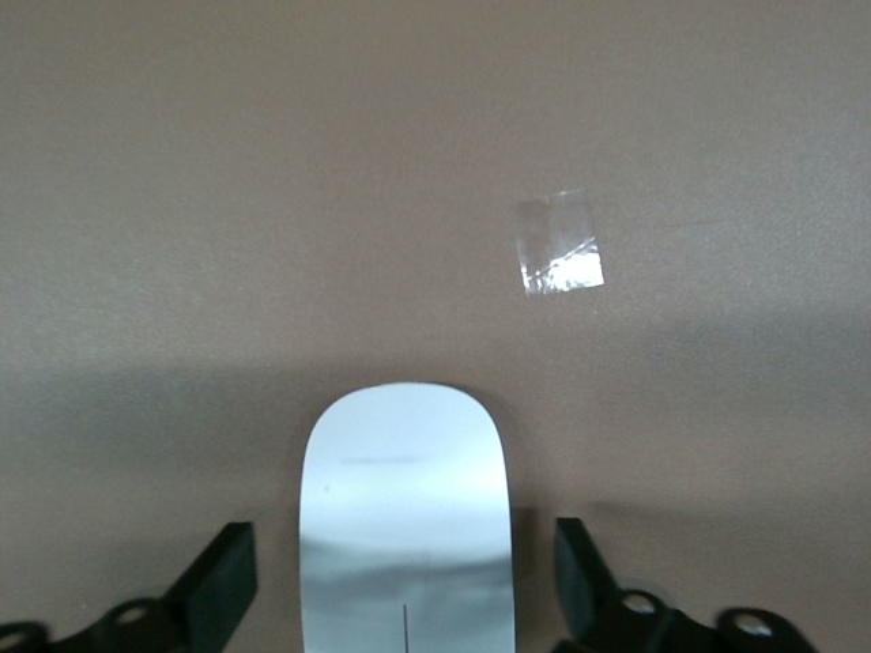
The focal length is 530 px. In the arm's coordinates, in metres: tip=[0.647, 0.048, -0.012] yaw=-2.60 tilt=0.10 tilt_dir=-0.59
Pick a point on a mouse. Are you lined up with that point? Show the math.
Mouse: pixel (406, 524)
Where the gripper would land: (406, 531)
Gap right in the picture ~ 0.002 m
Gap up in the picture ~ 0.008 m
Picture right, in the arm's axes = (cos(yaw), sin(yaw)) = (cos(-2.60), sin(-2.60)) = (-0.857, -0.516)
Picture up, in the arm's axes = (-sin(yaw), cos(yaw)) = (0.516, -0.857)
Move = gap right * picture right + gap up * picture up = 0.002 * (-0.857, -0.516) + 0.008 * (0.516, -0.857) = (0.002, -0.008) m
Target = tip + move = (0.647, 0.048) + (0.002, -0.008) = (0.649, 0.040) m
Distance to move = sqrt(0.002**2 + (-0.008)**2) = 0.008 m
Lined up (within 0.02 m)? 0.008 < 0.02, so yes
